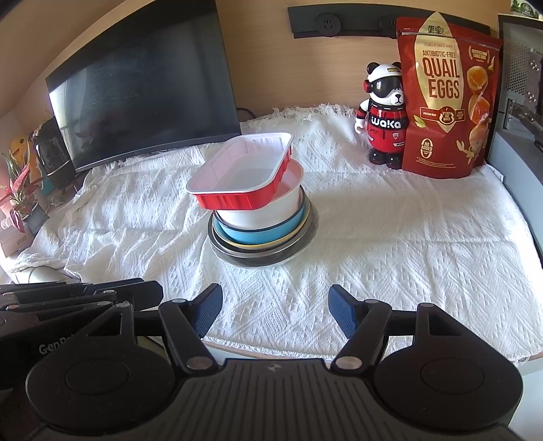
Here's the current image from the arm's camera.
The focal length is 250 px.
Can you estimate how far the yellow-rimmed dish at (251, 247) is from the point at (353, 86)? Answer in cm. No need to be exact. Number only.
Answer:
48
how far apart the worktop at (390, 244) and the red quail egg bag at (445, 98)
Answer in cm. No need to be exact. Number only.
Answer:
32
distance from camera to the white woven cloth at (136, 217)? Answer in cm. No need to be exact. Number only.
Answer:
56
